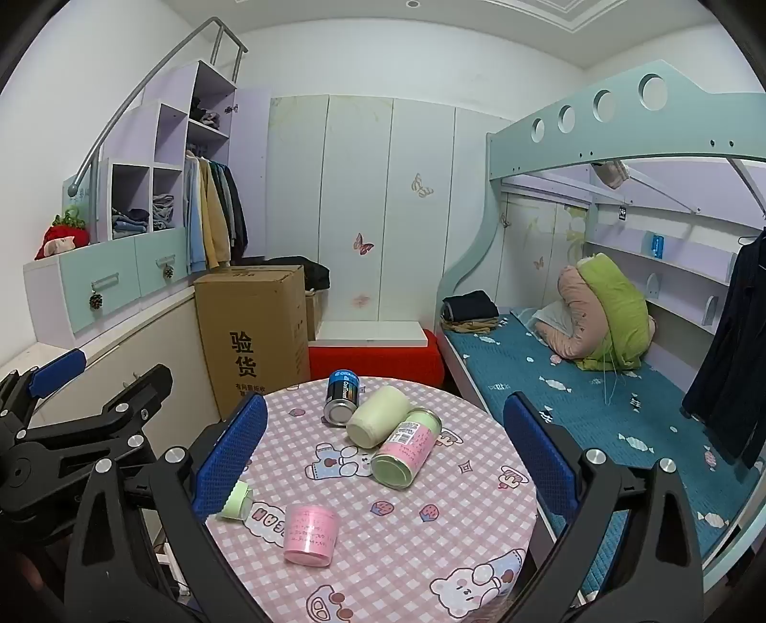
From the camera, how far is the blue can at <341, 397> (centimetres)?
I'd estimate 51.0 centimetres.
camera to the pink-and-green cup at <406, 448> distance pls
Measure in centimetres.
Roughly 39.0 centimetres.
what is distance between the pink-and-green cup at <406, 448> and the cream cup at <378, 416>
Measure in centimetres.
I'd say 8.8 centimetres.
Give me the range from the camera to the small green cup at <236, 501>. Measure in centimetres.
Looks like 28.7 centimetres.
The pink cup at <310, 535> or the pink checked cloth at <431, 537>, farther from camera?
The pink checked cloth is further away.
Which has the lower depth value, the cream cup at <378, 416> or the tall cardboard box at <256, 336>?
The cream cup is closer to the camera.
